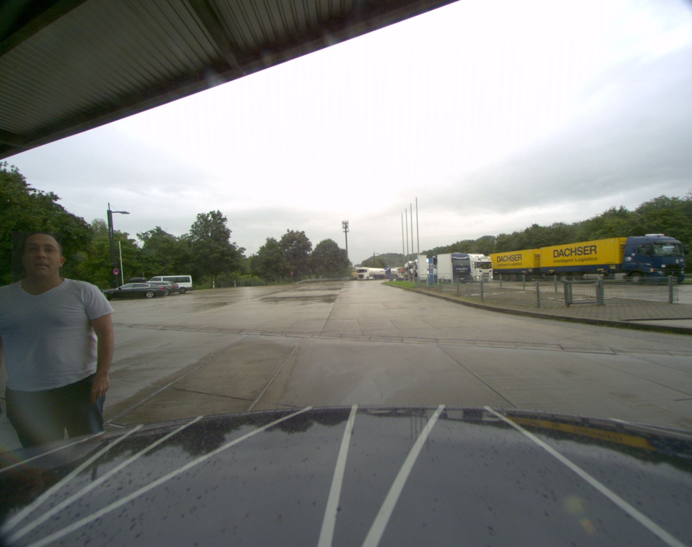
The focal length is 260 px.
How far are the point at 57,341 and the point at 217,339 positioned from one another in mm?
6124

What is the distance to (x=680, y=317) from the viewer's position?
6882mm

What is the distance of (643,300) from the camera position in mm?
8411

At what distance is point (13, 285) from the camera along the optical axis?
148 cm

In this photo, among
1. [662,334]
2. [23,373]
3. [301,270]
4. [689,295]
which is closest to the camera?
[23,373]

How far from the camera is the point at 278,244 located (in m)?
60.4

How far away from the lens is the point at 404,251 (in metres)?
36.3

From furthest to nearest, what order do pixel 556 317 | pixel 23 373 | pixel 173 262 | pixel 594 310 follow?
1. pixel 173 262
2. pixel 594 310
3. pixel 556 317
4. pixel 23 373

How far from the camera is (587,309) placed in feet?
28.1

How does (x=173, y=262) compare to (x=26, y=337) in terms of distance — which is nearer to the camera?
(x=26, y=337)

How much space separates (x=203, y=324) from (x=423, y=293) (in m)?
13.5

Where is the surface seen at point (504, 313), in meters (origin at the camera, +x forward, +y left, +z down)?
(8.99, -5.65, 1.43)

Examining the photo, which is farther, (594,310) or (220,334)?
(594,310)

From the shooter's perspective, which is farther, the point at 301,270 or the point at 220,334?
the point at 301,270

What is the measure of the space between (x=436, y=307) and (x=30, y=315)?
472 inches

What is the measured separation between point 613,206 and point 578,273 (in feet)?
85.9

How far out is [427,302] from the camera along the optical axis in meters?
13.7

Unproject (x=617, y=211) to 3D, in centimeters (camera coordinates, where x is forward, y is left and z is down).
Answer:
(3749, -4102, -930)

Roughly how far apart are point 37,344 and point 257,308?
1251 centimetres

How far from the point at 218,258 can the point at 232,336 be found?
3832cm

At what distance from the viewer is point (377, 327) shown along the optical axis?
7.78 metres

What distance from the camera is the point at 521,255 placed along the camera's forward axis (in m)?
31.4

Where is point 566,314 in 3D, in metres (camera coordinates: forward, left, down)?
(7.93, -7.00, 1.31)
